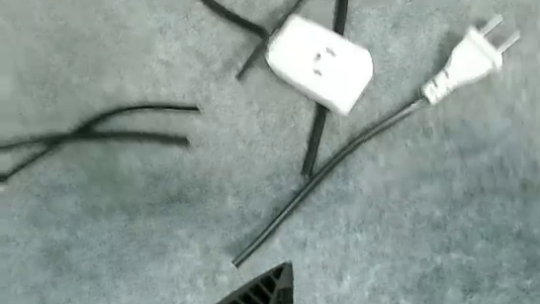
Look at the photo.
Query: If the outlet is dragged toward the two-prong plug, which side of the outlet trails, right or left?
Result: Left.
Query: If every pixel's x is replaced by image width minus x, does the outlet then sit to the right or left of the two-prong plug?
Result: Right.
